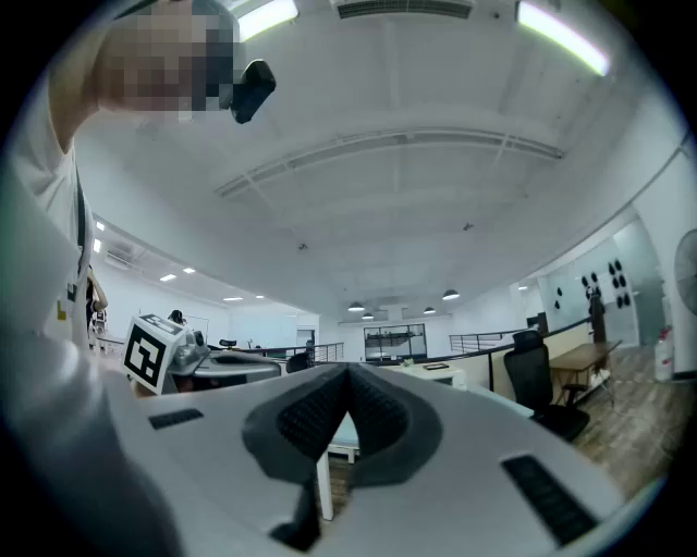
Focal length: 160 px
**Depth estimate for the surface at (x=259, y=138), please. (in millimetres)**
1484 millimetres

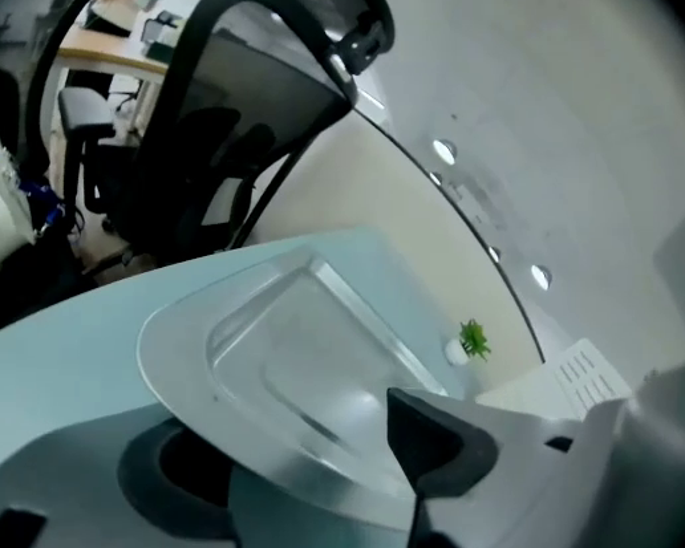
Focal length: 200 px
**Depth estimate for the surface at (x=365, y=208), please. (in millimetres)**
687 millimetres

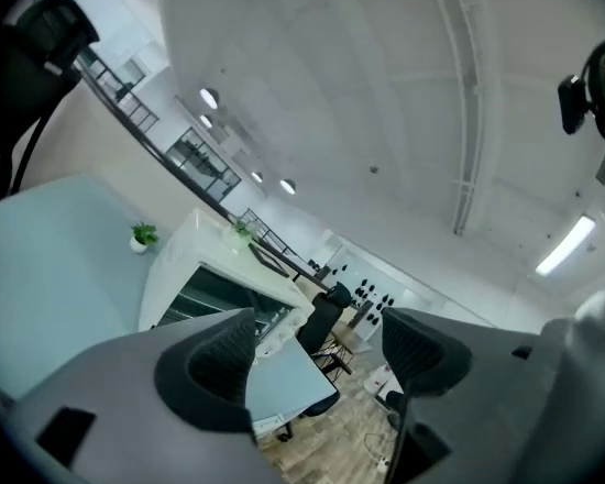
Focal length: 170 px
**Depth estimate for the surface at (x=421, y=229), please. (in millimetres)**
3053 millimetres

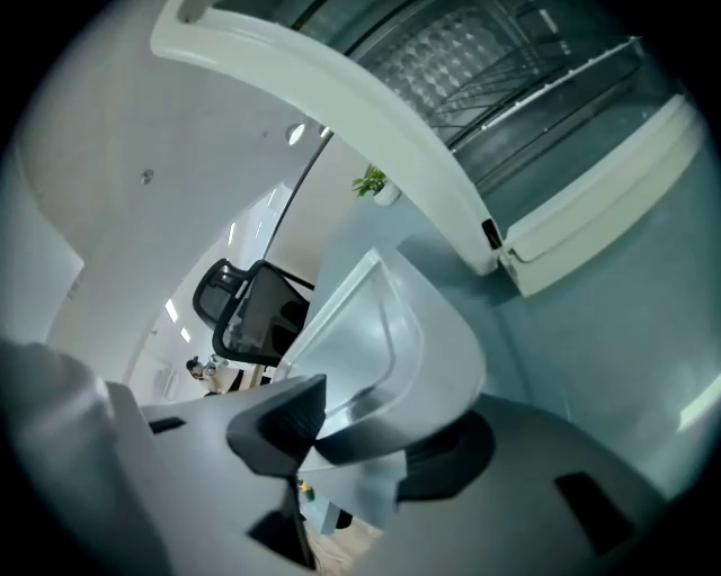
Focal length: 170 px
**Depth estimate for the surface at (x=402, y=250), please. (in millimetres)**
255 millimetres

